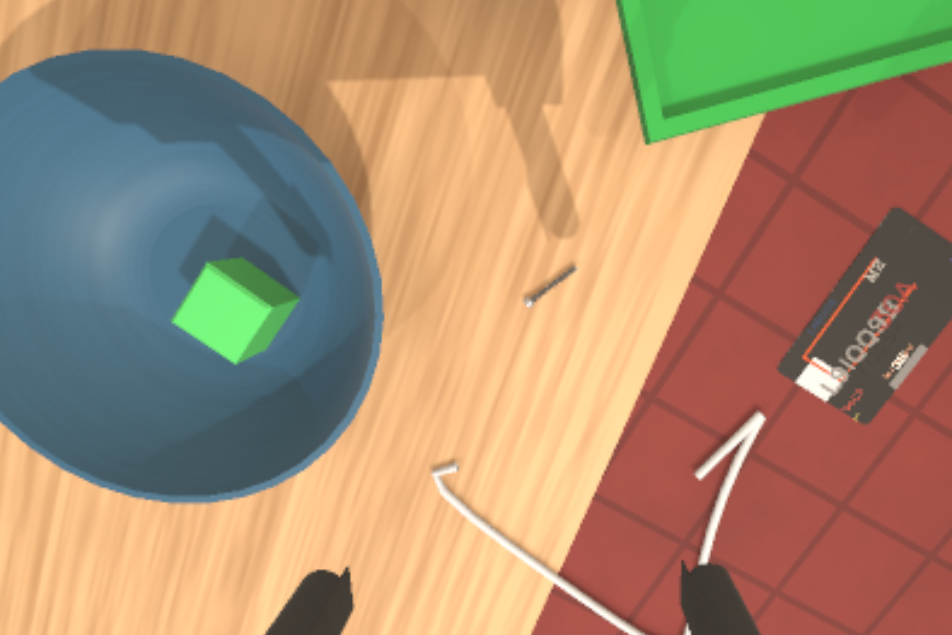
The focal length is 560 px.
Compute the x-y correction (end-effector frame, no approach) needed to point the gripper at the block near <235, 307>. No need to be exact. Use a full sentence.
To aim the arm at the block near <235, 307>, jog it 11 centimetres left and 6 centimetres up.
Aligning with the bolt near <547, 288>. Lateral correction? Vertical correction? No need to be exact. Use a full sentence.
To point right at the bolt near <547, 288>, I need to shift 1 centimetre right and 6 centimetres up.
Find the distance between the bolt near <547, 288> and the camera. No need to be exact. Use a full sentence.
From the lens, the bolt near <547, 288> is about 24 centimetres away.
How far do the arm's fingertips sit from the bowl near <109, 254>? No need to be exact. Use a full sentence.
The separation between the fingertips and the bowl measures 22 centimetres.
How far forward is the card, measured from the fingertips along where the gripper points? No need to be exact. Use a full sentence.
The gripper's remaining advance to be level with the card is 13 centimetres.
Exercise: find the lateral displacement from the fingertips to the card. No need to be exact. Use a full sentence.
Laterally, the card lies away from the gripper tips by 16 centimetres right.
